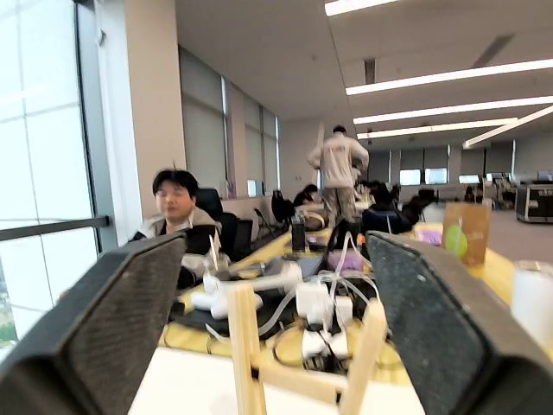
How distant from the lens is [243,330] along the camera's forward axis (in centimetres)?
27.9

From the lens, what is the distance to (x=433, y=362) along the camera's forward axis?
62mm

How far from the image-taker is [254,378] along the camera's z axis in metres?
0.279

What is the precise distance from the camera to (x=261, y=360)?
279mm

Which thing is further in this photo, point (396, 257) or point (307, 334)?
point (307, 334)

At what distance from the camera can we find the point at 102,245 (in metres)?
1.634

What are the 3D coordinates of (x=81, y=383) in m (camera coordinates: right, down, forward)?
(-0.040, 0.032, 0.053)

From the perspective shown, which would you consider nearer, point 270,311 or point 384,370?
point 384,370

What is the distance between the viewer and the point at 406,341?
0.073 metres

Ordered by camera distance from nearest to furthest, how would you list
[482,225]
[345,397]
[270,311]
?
1. [345,397]
2. [270,311]
3. [482,225]

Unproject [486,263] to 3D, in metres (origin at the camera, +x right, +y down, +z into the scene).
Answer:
(0.908, 0.167, 1.127)

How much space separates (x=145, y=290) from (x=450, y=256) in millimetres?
83

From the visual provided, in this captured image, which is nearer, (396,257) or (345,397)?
(396,257)

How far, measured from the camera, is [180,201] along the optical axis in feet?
3.798

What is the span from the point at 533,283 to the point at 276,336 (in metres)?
0.546

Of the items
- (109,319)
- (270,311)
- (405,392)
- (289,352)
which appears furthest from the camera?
(270,311)

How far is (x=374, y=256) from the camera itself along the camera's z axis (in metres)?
0.092

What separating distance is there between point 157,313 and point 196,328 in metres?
0.679

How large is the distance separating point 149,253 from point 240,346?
23.6 centimetres

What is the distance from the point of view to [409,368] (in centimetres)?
7.2

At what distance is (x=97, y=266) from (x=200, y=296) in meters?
0.736

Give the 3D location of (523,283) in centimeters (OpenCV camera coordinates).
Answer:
(50.2, 11.9, 52.8)

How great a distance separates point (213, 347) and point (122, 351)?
0.610 metres
